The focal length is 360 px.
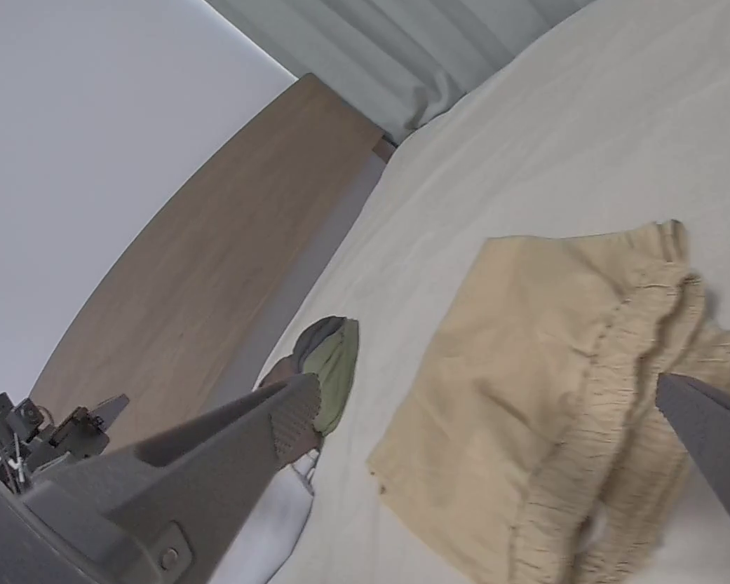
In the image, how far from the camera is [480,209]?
1.558ft

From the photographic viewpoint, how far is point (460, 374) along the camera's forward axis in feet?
0.887

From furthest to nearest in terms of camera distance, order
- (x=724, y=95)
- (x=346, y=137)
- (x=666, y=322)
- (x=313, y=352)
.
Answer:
(x=346, y=137) → (x=313, y=352) → (x=724, y=95) → (x=666, y=322)

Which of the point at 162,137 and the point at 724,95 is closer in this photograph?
the point at 724,95

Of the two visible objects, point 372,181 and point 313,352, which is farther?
point 372,181

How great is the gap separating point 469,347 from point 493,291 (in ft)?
0.180

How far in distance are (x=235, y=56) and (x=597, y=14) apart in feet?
4.185

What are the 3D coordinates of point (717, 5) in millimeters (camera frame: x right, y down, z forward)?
(402, -328, 202)

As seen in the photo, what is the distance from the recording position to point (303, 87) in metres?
1.245

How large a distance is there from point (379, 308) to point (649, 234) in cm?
44.1

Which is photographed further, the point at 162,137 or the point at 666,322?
the point at 162,137

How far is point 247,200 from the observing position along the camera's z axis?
1121 millimetres

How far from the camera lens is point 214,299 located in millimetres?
1040

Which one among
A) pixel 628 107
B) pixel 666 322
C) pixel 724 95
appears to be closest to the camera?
pixel 666 322

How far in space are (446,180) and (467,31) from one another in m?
0.602

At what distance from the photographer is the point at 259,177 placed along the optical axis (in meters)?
1.144

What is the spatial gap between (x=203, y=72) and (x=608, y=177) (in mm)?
1398

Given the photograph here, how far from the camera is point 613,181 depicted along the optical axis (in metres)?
0.265

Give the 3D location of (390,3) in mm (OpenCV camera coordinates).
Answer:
(23, -855, 893)

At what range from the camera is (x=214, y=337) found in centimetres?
102.1

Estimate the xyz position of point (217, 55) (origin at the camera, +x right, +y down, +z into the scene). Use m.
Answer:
(-0.614, -0.823, 1.201)

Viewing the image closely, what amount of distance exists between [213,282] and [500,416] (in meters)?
0.976

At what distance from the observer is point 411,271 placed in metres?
0.560
